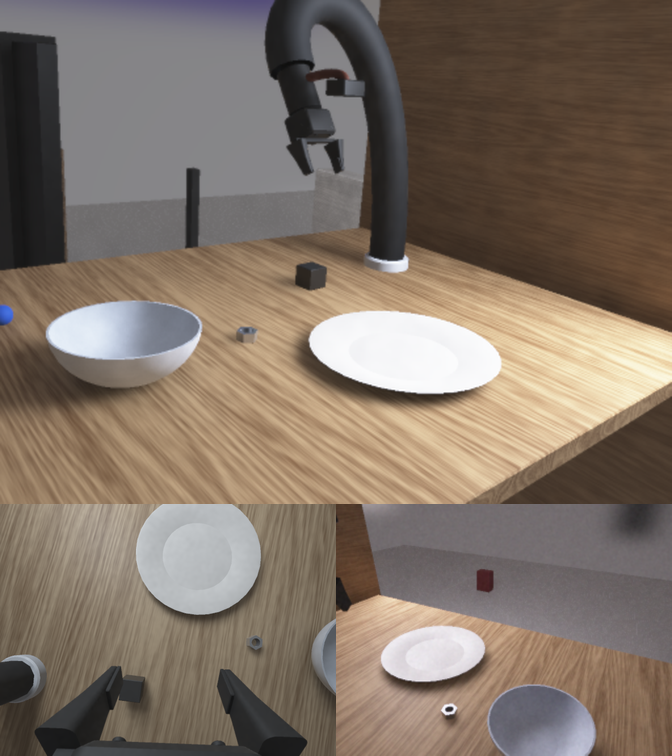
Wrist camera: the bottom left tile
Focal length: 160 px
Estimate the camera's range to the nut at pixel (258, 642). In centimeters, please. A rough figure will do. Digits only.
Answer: 33
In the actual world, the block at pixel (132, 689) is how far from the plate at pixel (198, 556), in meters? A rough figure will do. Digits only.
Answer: 0.30
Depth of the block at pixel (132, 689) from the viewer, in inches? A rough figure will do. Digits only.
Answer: 11
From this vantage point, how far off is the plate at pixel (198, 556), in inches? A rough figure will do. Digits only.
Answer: 13
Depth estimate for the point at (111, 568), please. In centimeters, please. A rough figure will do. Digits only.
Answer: 34
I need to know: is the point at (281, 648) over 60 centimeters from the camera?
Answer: No
